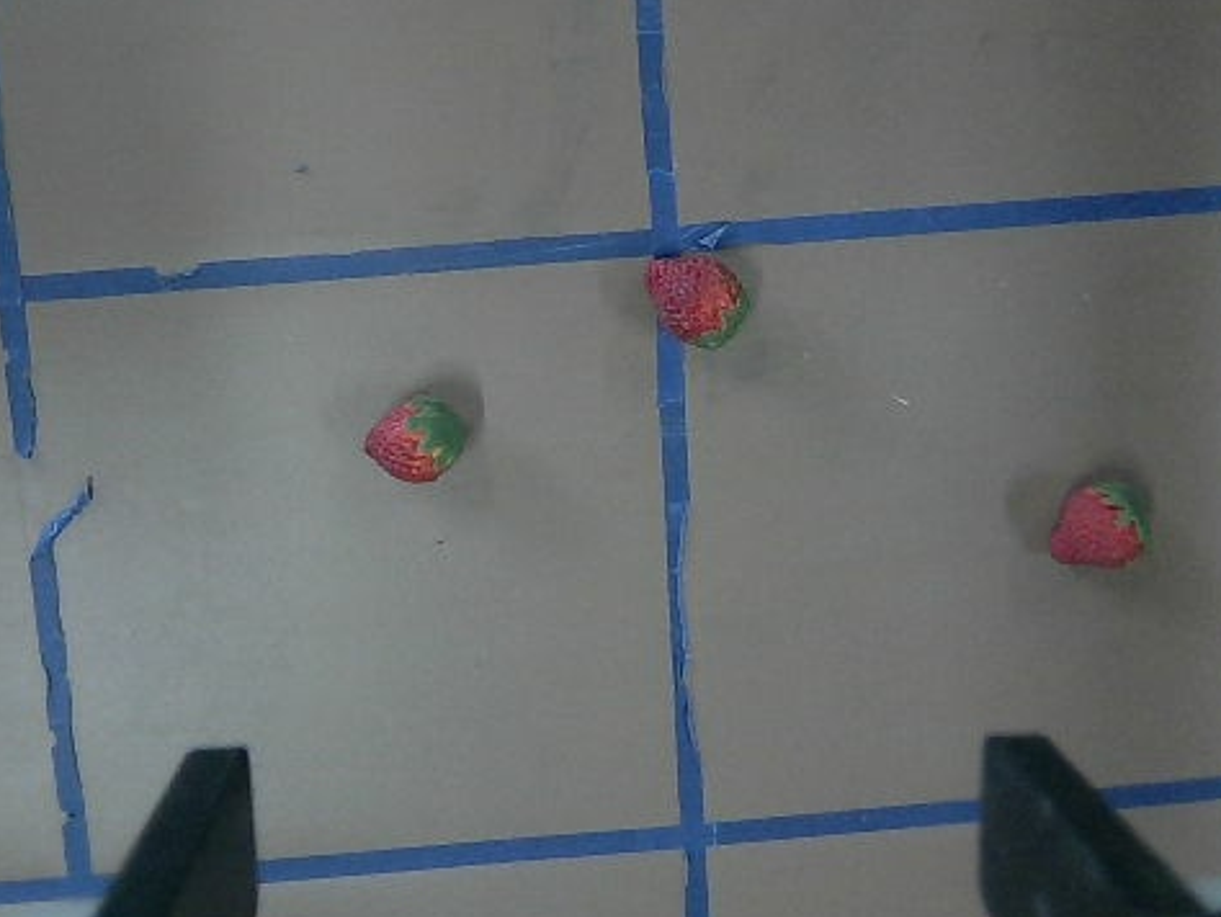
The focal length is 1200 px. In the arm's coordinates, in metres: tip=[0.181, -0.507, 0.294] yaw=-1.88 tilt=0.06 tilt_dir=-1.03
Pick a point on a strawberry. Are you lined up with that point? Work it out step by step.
Strawberry: at (701, 302)
Going straight down, the gripper lands at: (531, 443)
Gap right in the image ≈ 0.059 m
Gap up in the image ≈ 0.054 m
Image right, in the arm's axes = (cos(yaw), sin(yaw)) = (cos(-1.88), sin(-1.88)) = (-0.304, -0.953)
Image up, in the arm's axes = (-sin(yaw), cos(yaw)) = (0.953, -0.304)
Move = gap right × image right + gap up × image up = 0.059 × (-0.304, -0.953) + 0.054 × (0.953, -0.304) = (0.034, -0.073) m
Target = tip + move = (0.181, -0.507) + (0.034, -0.073) = (0.215, -0.580) m
Distance to move = √(0.034² + (-0.073)²) = 0.081 m
Lined up (within 0.02 m)? 0.081 ≥ 0.02, so no
